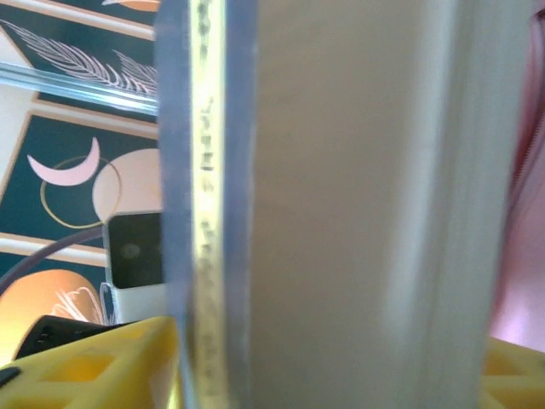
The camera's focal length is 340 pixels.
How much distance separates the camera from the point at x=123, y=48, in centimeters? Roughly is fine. Roughly 72 cm from the viewpoint.
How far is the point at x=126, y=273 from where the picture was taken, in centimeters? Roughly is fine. Approximately 18 cm.
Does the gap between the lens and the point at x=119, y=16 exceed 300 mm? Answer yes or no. Yes
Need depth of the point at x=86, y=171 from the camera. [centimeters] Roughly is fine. Around 84 cm.
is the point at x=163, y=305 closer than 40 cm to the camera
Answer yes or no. Yes
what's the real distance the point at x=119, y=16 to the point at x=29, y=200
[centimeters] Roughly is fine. approx 48 cm
